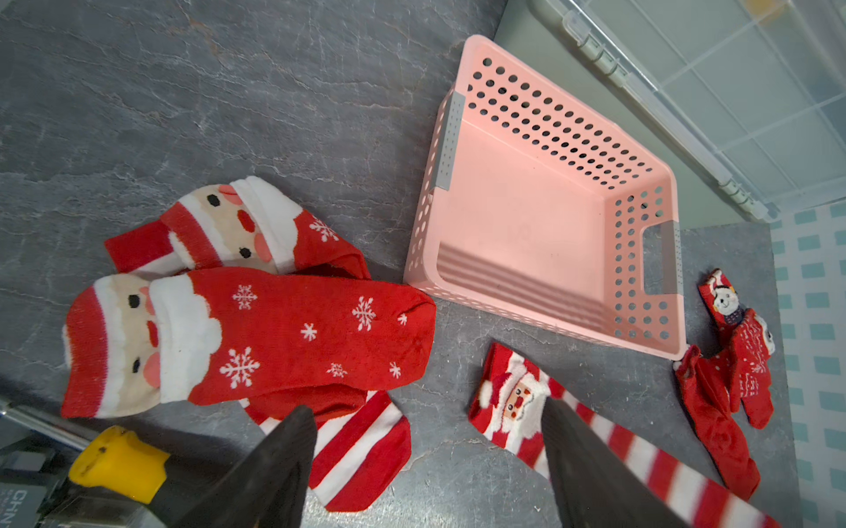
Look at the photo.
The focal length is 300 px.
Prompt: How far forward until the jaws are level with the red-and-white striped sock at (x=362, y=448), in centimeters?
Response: 7.9 centimeters.

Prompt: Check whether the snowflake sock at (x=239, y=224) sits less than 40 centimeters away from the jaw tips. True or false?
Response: True.

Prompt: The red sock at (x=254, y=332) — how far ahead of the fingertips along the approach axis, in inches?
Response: 3.4 inches.

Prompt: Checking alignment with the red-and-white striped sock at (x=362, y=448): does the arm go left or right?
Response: Left.

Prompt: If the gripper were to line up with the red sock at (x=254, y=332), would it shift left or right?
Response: Left.

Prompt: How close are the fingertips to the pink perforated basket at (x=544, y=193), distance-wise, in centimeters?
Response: 32.8 centimeters.

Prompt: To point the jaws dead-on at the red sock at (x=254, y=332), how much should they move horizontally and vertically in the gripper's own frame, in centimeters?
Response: Left 11.1 centimeters, down 3.9 centimeters.

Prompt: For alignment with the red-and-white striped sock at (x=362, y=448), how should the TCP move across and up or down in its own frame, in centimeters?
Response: Left 5.0 centimeters, down 13.9 centimeters.

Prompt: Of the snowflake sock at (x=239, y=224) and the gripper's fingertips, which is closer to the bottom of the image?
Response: The gripper's fingertips.

